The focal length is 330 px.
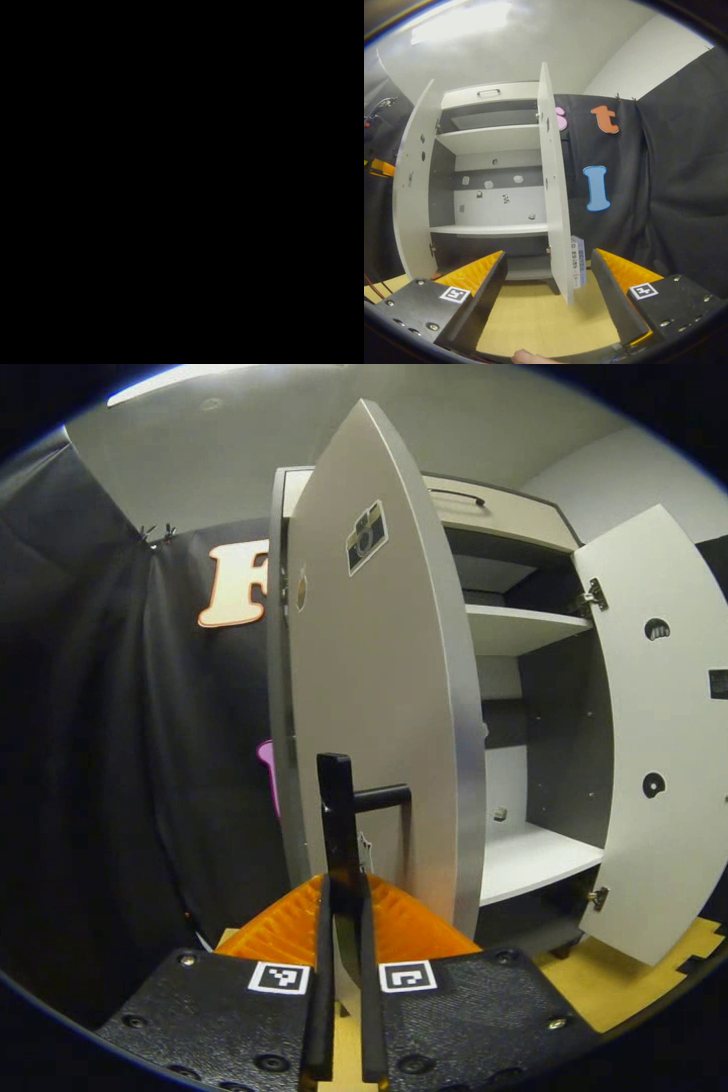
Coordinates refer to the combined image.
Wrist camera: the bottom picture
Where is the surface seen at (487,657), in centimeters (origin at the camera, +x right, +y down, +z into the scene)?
(16.4, -10.5, 39.5)

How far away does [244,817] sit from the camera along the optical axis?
0.474 m

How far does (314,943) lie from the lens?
0.080 m

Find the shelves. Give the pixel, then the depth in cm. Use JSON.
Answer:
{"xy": [518, 627], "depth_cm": 27.0}

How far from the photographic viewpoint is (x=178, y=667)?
46.5 centimetres

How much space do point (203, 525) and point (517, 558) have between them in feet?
1.898

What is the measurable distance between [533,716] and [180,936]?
2.396ft

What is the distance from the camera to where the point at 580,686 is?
0.281 m

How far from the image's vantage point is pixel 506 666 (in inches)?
15.67

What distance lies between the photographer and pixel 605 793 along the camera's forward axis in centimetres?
24.8

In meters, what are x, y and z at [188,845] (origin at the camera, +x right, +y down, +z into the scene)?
(-0.301, 0.232, 0.465)

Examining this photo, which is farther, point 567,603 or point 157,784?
point 157,784

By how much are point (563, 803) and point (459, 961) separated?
1.099 ft

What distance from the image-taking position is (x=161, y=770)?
0.463 metres

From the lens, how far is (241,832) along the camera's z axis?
47.4cm

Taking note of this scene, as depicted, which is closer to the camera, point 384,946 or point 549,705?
point 384,946

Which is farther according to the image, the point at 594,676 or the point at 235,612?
the point at 235,612

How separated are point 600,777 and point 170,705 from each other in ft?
1.976
